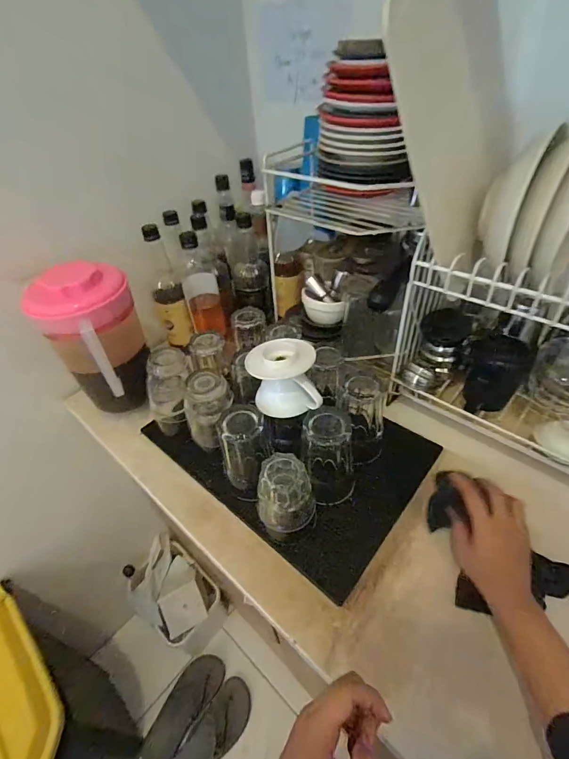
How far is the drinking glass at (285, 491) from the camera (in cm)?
46.4
